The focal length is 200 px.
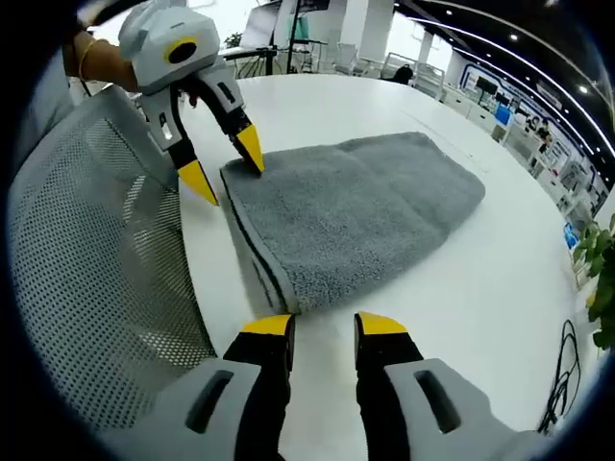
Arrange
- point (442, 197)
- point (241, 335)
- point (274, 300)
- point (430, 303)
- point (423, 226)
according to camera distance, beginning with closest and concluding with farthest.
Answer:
point (241, 335) < point (274, 300) < point (430, 303) < point (423, 226) < point (442, 197)

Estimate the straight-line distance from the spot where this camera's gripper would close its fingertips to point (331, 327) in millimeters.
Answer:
23

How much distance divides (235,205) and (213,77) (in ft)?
0.419

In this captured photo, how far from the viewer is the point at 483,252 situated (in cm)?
19.7

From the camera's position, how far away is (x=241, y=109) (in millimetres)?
161

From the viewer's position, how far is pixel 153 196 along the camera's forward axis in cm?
17.4

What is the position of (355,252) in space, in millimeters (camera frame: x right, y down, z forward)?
(29, 22, 157)

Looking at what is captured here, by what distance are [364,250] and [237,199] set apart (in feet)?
0.401

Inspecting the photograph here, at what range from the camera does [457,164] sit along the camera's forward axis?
29.3 cm

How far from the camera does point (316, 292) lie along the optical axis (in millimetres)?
128

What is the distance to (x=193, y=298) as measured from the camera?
137 millimetres

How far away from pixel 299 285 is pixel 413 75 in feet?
10.380

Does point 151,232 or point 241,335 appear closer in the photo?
point 241,335

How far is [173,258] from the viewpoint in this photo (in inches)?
5.90

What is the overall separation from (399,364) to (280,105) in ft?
1.531

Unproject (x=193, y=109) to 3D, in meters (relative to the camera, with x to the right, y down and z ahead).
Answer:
(-0.302, -0.279, 0.367)

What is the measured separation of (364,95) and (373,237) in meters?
0.559

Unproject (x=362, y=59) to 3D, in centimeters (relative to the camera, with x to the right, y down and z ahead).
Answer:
(82.9, -305.5, 277.6)

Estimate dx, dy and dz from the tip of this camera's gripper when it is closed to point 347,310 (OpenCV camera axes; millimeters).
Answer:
(11, 12, 18)

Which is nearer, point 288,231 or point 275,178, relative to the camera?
point 288,231

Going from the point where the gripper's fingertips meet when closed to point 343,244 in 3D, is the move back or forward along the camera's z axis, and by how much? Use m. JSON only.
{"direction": "forward", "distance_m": 0.033}

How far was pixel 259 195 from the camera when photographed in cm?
18.5

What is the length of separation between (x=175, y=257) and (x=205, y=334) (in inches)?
3.03

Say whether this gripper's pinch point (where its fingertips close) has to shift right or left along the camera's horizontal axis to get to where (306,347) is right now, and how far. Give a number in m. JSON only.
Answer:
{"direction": "left", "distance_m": 0.020}

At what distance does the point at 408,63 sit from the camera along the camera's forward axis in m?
2.026

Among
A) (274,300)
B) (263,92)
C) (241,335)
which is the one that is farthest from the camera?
(263,92)

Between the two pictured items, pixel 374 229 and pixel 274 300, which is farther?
pixel 374 229
